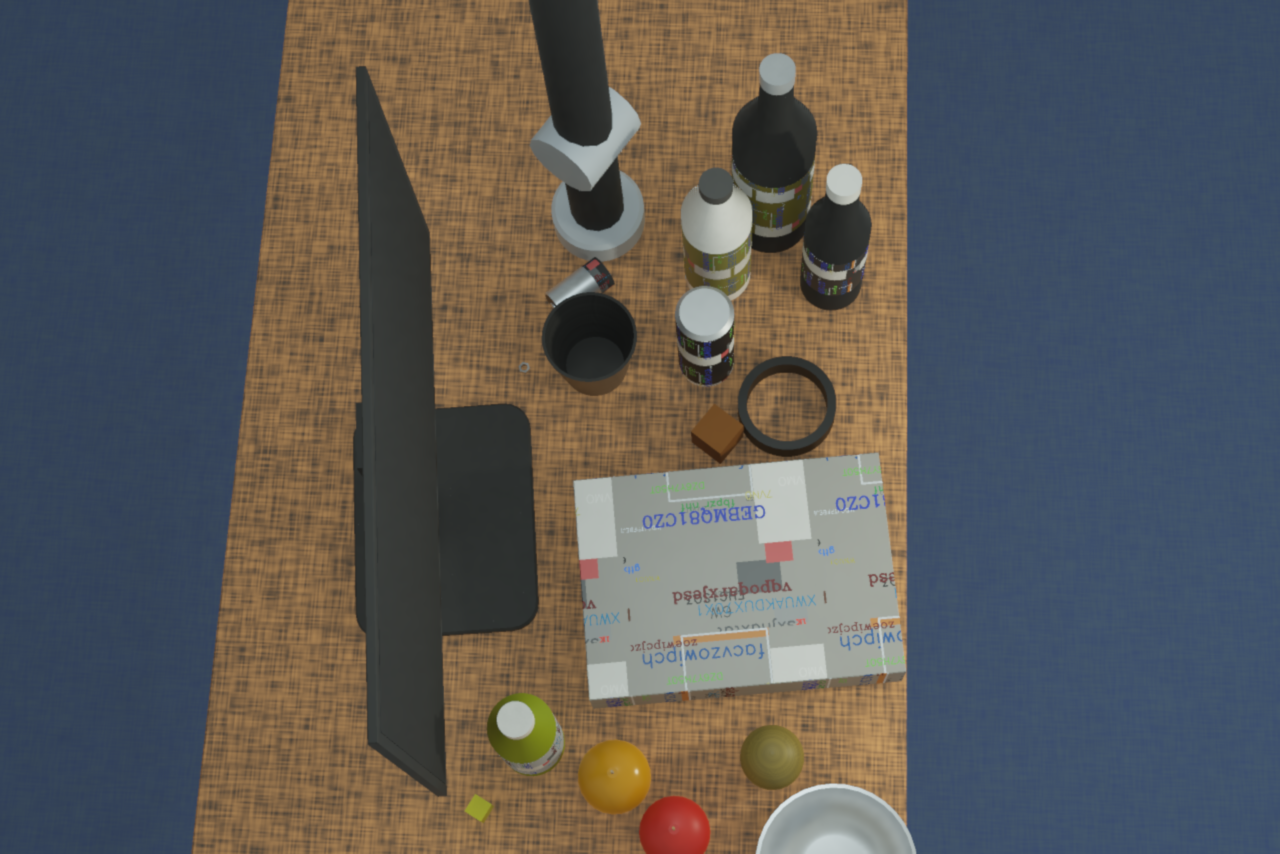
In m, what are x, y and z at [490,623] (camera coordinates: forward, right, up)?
(1.709, -0.138, -0.181)

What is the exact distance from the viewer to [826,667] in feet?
5.389

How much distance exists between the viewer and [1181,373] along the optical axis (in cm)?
248.8

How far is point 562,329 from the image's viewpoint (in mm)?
1755

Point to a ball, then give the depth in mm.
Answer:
(772, 757), 1614 mm

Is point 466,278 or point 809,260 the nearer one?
point 809,260

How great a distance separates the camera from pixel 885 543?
167.4 centimetres

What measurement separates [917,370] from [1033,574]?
0.315 metres

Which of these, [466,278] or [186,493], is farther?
[186,493]

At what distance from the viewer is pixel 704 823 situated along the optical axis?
1612 millimetres

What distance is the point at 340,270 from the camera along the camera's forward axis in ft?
6.015

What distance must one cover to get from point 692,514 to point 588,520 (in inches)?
3.74

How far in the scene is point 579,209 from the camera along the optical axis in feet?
5.765

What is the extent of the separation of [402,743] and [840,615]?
0.451m

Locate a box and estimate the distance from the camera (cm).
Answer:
(737,581), 167.0 cm

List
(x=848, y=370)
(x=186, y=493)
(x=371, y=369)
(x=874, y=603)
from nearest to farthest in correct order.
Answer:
(x=371, y=369)
(x=874, y=603)
(x=848, y=370)
(x=186, y=493)

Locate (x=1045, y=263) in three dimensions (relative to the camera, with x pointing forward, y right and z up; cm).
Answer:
(254.5, 55.5, 22.4)

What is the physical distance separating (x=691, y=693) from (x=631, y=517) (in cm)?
16.8

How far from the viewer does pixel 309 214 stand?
185.3 centimetres
